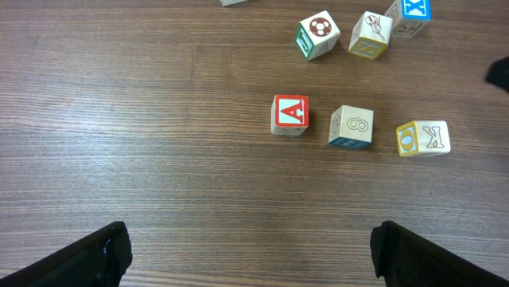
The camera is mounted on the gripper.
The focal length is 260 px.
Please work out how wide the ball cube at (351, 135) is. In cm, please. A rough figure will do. About 4 cm.
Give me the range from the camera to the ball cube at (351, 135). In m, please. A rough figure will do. About 0.23 m.
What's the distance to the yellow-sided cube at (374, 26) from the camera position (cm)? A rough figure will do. About 25 cm.
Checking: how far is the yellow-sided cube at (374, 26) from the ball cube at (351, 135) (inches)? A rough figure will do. About 4 in.
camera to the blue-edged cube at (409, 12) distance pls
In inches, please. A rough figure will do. About 10 in.
